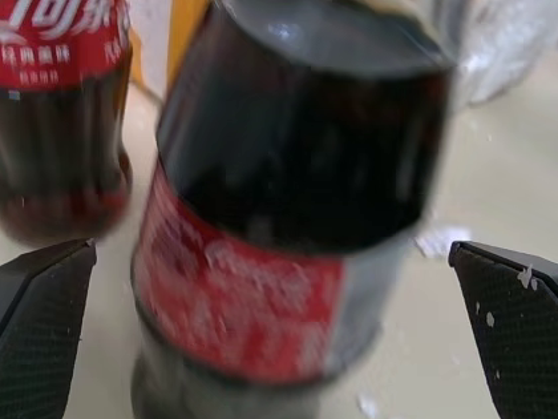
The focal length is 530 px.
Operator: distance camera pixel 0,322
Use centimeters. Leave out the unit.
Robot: 6.4
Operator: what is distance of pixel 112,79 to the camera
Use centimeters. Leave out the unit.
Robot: 15.8
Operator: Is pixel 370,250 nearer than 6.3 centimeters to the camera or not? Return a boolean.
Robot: false
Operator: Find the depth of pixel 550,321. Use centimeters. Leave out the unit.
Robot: 7.7
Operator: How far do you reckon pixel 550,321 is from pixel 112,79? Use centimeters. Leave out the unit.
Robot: 13.3
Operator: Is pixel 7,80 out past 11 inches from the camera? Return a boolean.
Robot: false
